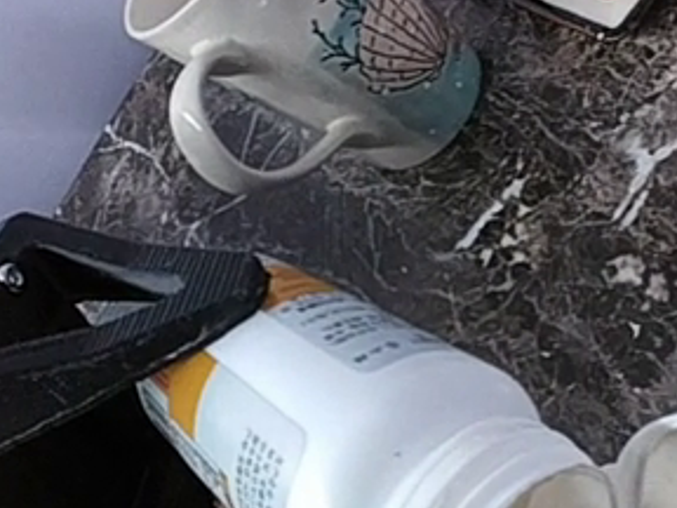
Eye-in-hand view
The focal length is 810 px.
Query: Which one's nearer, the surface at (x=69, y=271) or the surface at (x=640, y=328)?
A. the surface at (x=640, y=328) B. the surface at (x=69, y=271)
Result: B. the surface at (x=69, y=271)
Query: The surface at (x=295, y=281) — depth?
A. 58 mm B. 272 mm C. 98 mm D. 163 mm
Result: D. 163 mm
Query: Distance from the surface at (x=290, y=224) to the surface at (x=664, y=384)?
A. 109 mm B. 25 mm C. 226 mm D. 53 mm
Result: C. 226 mm
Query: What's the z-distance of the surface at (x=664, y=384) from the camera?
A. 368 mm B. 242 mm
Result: B. 242 mm
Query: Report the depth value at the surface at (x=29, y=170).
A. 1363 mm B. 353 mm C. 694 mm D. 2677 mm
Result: C. 694 mm
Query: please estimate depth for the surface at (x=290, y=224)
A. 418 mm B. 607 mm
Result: A. 418 mm
